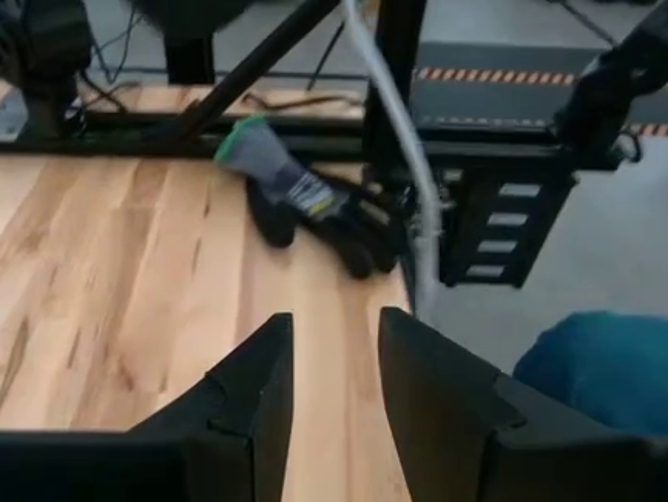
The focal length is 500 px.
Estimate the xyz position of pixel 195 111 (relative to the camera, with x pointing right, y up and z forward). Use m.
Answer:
(-0.146, 0.146, 0.513)

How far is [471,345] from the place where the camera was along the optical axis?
131.0cm

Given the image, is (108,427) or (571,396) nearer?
(108,427)

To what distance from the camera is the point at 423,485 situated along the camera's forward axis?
83mm

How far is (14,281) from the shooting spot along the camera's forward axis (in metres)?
0.39

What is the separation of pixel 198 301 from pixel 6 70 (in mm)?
310

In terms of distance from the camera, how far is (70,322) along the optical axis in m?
0.37

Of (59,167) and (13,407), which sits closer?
(13,407)

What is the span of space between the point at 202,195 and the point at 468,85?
6.997 feet

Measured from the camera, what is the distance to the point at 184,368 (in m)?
0.35

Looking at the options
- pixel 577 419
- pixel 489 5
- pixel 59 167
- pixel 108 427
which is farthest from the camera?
pixel 489 5

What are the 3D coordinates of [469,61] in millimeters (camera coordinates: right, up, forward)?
(690, 973, 2602)

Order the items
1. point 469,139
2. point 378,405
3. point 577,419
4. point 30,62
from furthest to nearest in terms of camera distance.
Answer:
point 469,139
point 30,62
point 378,405
point 577,419

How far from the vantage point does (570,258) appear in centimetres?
159.4

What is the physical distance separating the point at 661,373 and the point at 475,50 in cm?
257.8

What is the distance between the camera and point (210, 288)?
41.1cm

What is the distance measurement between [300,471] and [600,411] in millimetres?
332

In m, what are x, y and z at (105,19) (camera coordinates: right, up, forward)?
(-1.237, 1.254, 2.588)

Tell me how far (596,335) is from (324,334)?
1.009 ft

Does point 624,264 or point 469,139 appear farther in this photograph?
point 624,264

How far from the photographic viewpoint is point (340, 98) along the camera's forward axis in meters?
0.66

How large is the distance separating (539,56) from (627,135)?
8.078 feet

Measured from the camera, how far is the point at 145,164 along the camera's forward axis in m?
0.53
